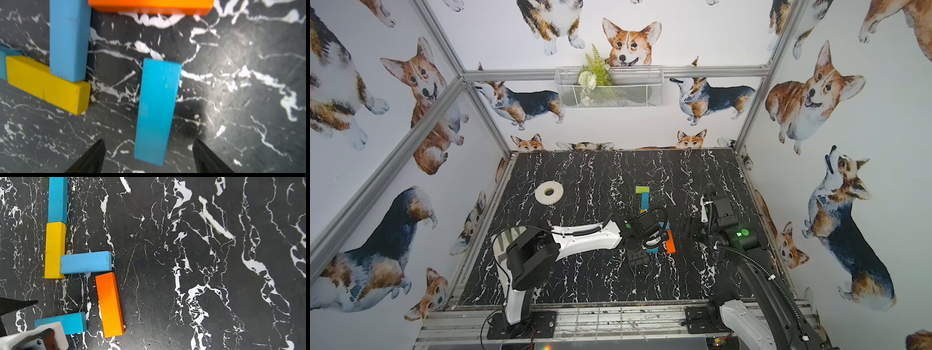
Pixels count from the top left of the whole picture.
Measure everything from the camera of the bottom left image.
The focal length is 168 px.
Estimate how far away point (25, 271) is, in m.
0.319
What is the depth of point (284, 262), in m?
0.213
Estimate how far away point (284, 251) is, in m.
0.214
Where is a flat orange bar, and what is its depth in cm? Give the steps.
Location: (110, 305)
Opposite edges: (99, 306), (120, 303)
Size in the image = sqrt((120 - 99)**2 + (306 - 303)**2) = 21 px
Physical size ~ 3.2 cm
Distance = focal length * physical size / size in the image = 168 * 3.2 / 21 = 25.6 cm
